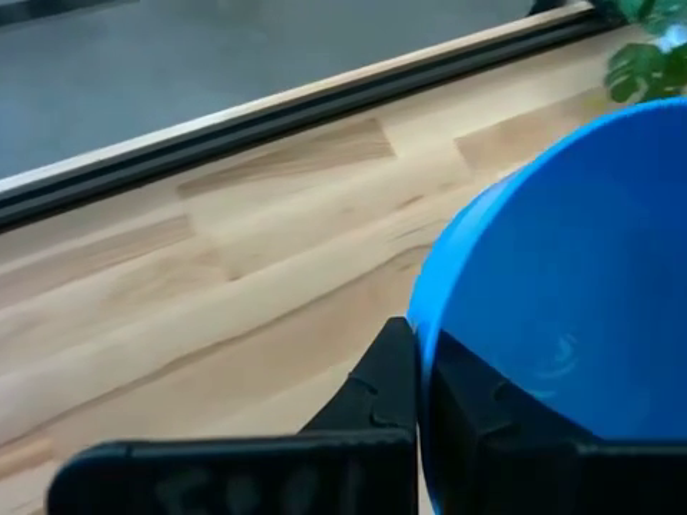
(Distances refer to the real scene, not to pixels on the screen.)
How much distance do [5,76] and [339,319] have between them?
1470mm

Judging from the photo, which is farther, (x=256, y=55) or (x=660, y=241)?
(x=256, y=55)

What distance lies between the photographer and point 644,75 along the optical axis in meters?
0.381

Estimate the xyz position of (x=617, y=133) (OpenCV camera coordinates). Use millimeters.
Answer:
(67, -30, 108)

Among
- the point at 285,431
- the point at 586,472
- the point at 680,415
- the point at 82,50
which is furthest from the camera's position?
the point at 82,50

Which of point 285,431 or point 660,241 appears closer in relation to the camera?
point 660,241

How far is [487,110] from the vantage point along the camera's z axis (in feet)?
1.352

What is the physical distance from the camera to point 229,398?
1.056 ft

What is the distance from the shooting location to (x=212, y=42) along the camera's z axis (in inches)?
56.65

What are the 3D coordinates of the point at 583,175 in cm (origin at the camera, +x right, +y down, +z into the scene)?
(6.4, -2.2, 11.9)

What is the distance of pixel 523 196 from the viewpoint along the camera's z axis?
0.391ft

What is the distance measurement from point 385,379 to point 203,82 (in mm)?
1482

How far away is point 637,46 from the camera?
38.1 cm

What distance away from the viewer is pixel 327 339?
339mm

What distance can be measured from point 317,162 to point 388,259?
0.327 feet

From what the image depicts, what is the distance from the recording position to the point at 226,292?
344 mm

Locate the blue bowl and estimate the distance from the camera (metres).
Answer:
(634, 272), 0.136 metres

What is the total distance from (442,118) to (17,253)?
34.5 centimetres
